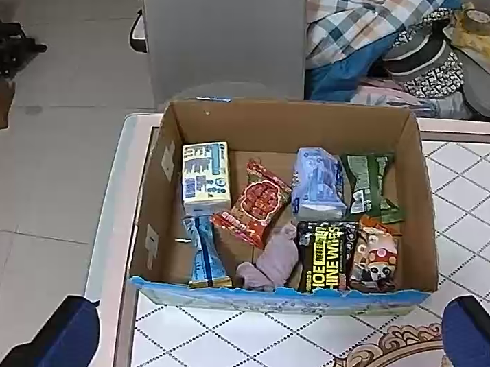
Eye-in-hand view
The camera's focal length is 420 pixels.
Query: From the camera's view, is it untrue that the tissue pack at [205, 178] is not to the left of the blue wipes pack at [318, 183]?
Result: Yes
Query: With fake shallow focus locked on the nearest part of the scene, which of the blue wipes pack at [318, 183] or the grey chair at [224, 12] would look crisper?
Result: The blue wipes pack
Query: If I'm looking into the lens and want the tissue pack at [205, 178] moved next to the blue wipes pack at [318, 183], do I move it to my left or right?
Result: Left
